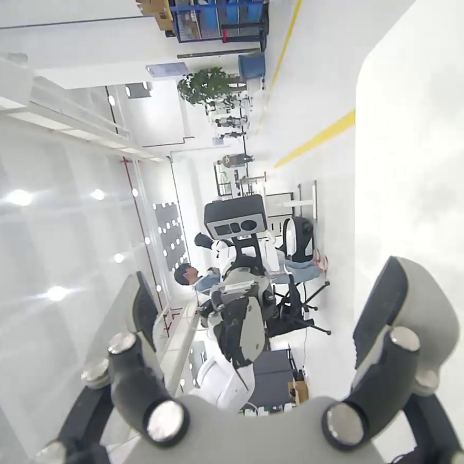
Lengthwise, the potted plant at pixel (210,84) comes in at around one hundred sixteen centimetres.
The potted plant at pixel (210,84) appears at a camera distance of four hundred eighty-two centimetres.
